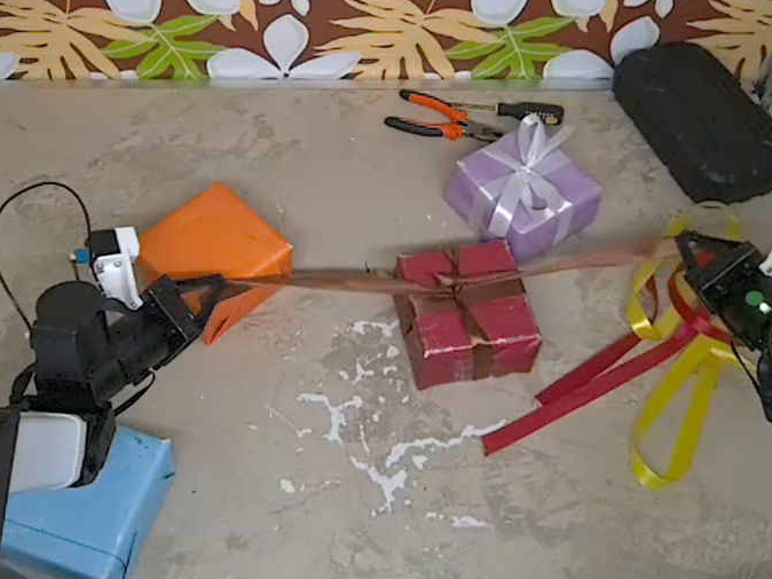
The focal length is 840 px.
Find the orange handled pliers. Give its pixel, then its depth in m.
(461, 126), 1.160 m
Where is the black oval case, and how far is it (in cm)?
(724, 143), 108.9 cm
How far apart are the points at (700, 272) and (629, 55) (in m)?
0.48
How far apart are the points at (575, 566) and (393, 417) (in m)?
0.23
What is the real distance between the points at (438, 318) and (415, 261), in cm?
7.2
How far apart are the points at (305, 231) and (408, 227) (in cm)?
13.3
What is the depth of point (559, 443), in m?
0.90
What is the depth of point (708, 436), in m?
0.90
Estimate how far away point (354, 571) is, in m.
0.82
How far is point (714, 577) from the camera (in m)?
0.82
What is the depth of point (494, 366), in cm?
90.4
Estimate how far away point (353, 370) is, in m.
0.95
